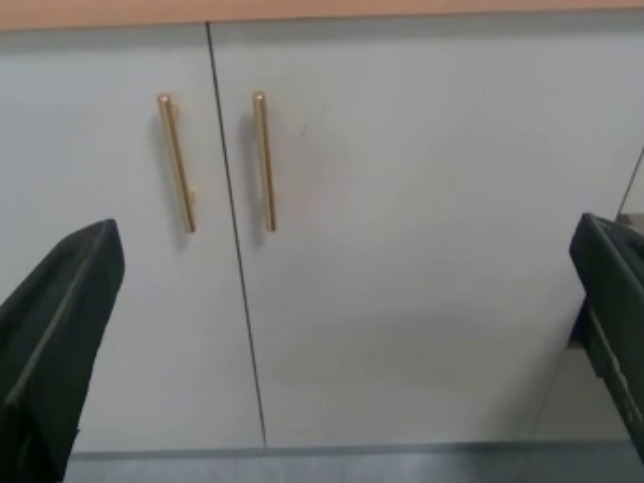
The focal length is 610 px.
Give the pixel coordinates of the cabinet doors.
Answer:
(420, 259)

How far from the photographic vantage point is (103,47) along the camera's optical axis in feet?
1.582

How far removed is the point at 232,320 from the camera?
701 mm

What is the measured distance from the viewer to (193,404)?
81.0cm

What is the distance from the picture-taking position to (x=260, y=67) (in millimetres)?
500

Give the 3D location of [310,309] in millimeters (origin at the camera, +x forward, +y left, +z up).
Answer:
(696, 14, -79)

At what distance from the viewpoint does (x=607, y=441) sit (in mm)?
1012

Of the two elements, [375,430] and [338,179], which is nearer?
[338,179]

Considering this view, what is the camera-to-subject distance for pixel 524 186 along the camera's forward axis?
0.597m

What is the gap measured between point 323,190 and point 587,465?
28.31 inches

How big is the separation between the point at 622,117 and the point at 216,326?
474mm

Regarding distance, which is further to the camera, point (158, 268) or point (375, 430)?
point (375, 430)

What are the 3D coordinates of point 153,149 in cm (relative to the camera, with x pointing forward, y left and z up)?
(54.6, 15.4, 8.3)

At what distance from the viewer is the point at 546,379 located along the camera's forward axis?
816 millimetres

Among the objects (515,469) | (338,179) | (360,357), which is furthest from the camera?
(515,469)

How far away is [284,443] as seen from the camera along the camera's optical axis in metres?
0.883

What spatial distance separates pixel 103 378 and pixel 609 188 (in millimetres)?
636

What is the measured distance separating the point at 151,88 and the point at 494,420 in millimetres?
670
